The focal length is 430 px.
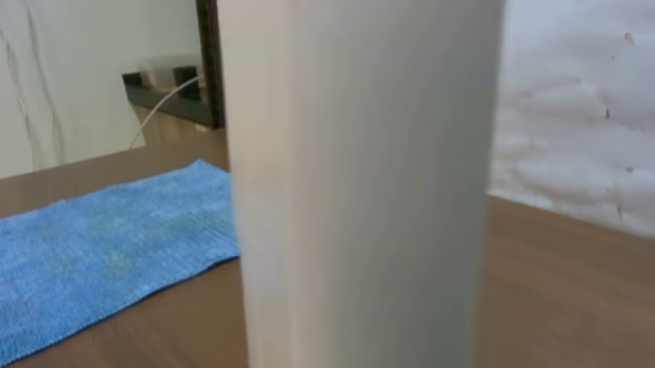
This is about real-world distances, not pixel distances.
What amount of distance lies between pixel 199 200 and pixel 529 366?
42.7cm

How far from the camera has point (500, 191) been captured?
20.05 inches

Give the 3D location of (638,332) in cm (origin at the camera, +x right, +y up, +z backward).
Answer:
(21.9, -10.4, -28.3)

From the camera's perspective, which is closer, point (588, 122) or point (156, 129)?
point (588, 122)

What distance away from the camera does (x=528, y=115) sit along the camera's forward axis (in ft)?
1.522

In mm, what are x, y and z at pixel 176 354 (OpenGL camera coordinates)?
(-108, -122, -303)

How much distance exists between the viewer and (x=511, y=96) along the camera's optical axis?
0.474 m

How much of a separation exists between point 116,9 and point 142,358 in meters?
1.355

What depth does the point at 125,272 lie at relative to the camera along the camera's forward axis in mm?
409

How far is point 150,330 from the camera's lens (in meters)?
0.328

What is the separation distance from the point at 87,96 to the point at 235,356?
1.331 meters

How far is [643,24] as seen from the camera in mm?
367

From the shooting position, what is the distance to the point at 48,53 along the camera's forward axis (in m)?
1.283

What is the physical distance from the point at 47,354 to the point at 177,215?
228 millimetres

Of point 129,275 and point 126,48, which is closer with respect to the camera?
point 129,275

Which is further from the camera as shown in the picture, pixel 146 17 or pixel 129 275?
pixel 146 17

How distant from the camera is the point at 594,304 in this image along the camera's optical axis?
315mm
